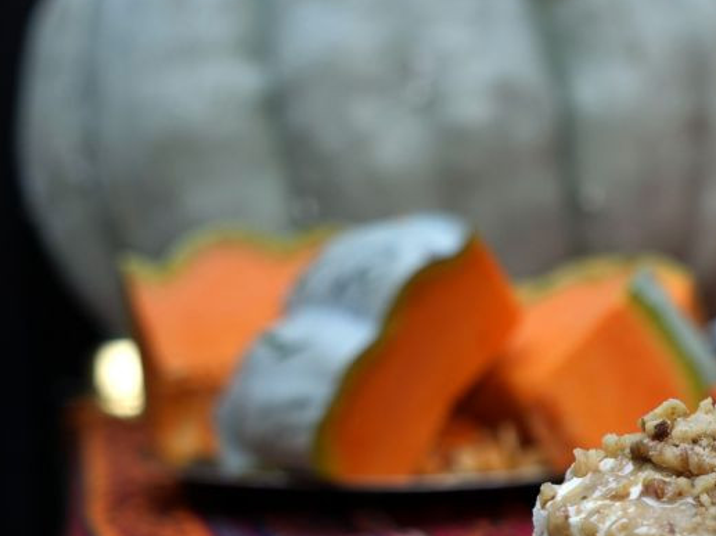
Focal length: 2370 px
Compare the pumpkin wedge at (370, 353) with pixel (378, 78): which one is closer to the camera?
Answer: pumpkin wedge at (370, 353)
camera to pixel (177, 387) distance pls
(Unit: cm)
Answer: 92.8
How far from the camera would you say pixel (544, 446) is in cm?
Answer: 85.0
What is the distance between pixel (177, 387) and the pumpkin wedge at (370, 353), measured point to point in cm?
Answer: 14.3
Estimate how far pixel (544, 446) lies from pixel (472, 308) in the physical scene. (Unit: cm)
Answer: 5.6
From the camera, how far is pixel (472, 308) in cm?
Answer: 84.7
